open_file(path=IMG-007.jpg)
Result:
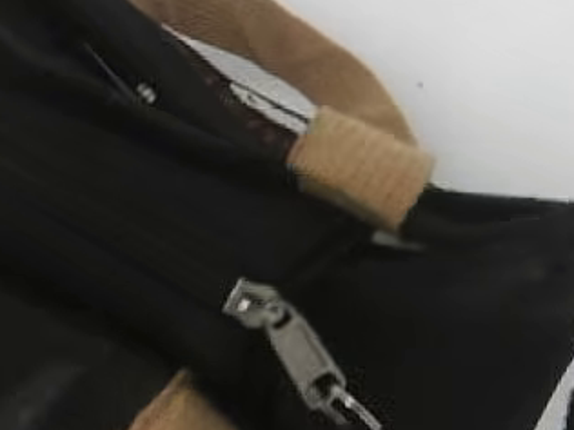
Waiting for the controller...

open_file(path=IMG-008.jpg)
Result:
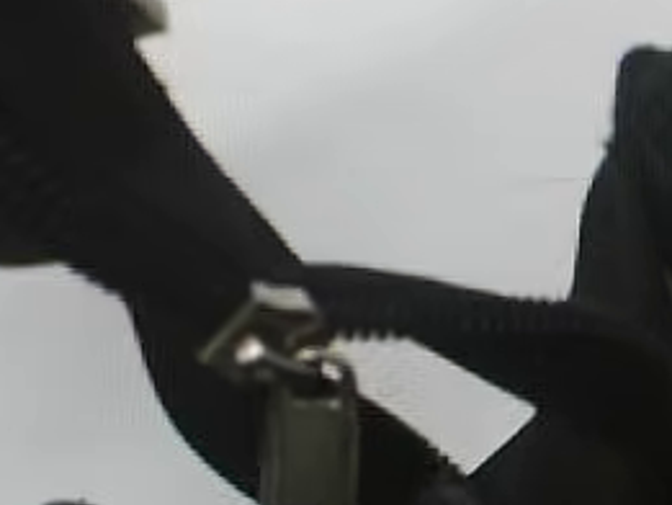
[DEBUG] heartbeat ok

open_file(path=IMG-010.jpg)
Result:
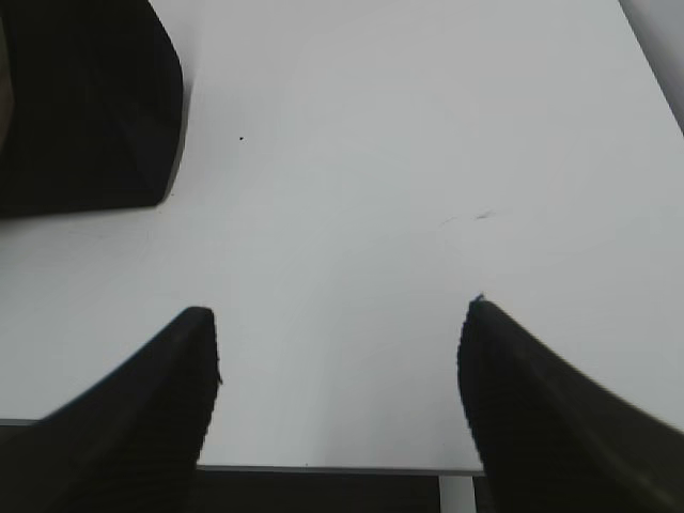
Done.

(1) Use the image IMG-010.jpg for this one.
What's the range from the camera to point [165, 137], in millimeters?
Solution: Looks like 418mm.
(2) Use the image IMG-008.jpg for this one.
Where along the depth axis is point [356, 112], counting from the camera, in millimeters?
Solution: Roughly 404mm from the viewpoint.
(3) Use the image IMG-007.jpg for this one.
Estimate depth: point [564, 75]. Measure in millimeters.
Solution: It's 351mm away.
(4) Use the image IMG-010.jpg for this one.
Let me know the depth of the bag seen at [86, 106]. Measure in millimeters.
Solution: The camera is 338mm from the bag seen at [86, 106].
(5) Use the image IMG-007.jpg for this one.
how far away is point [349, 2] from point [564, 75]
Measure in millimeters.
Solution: The distance is about 97mm.
